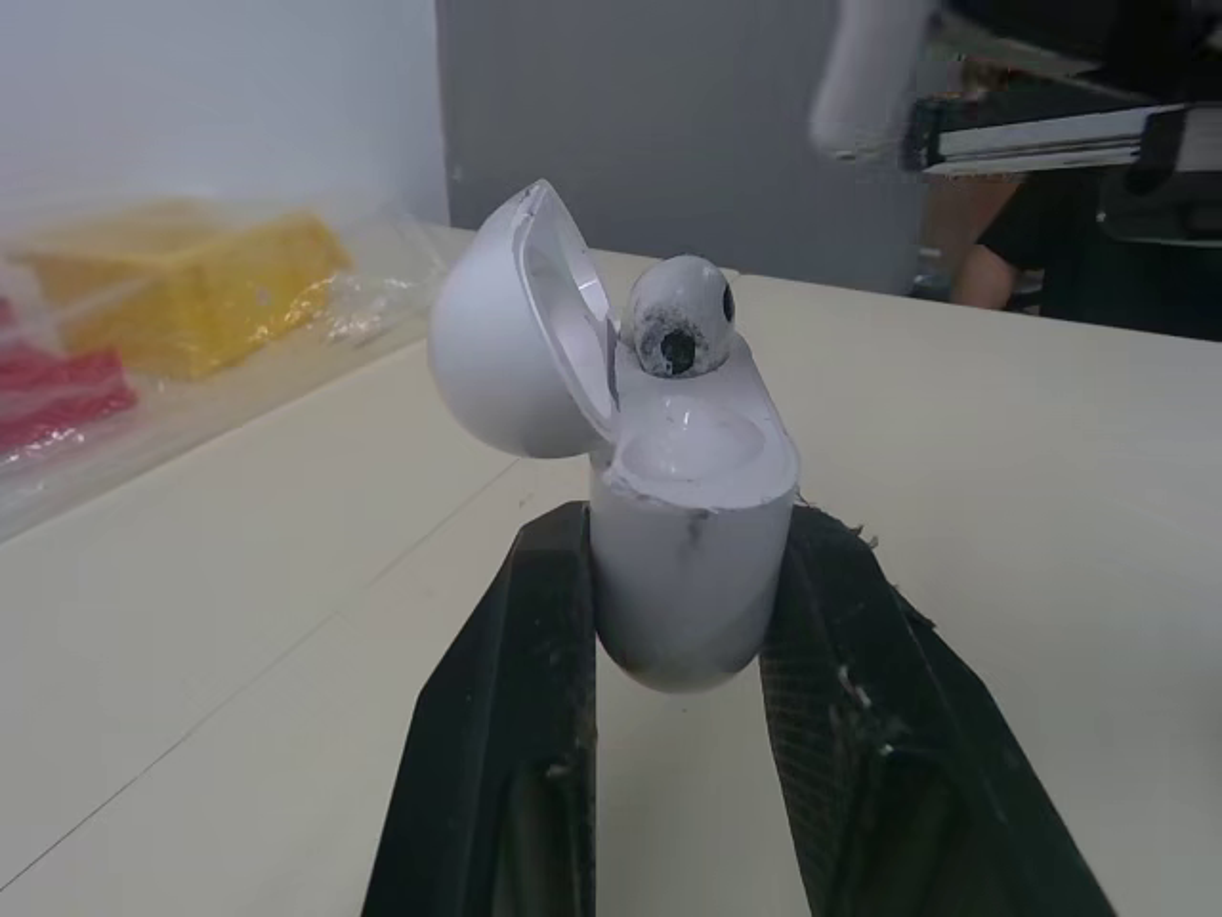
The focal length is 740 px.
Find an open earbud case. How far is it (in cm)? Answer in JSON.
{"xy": [692, 501], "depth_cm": 6.7}
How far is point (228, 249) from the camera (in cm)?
41.9
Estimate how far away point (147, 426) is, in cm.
35.0
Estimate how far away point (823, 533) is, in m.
0.08
